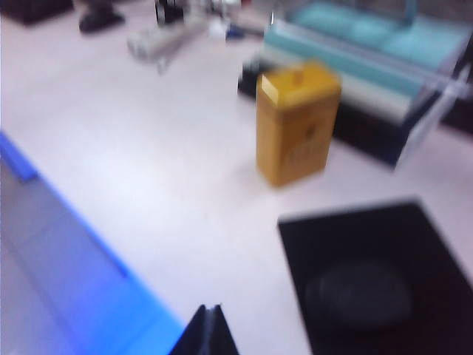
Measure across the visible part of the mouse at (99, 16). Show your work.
Real size: about 8.5 cm
Opposite edges: (79, 23), (114, 11)
Size in the image = sqrt((114 - 79)^2 + (23 - 11)^2) = 37 px
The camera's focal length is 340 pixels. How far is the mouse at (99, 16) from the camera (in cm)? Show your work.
Depth = focal length * real size / size in the image = 340 * 8.5 / 37 = 78.1 cm
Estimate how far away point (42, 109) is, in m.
0.584
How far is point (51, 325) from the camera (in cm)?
109.3
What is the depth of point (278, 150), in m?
0.391
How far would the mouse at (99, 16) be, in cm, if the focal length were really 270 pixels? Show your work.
Depth = focal length * real size / size in the image = 270 * 8.5 / 37 = 62.0 cm
